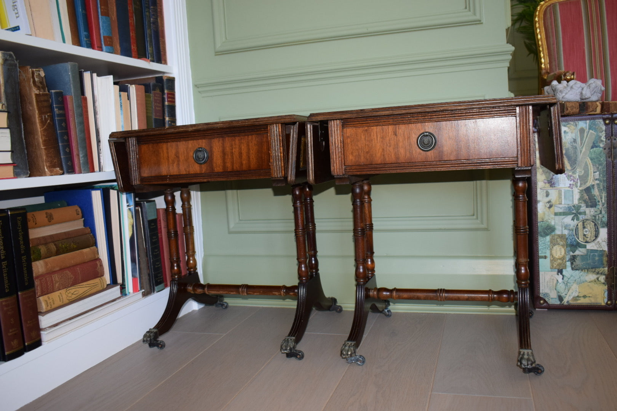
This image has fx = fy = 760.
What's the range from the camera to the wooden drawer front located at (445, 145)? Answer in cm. 150
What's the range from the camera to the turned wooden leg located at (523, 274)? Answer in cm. 160
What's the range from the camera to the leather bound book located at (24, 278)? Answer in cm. 152
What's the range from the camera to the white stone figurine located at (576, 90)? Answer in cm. 175
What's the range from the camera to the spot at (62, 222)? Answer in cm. 167
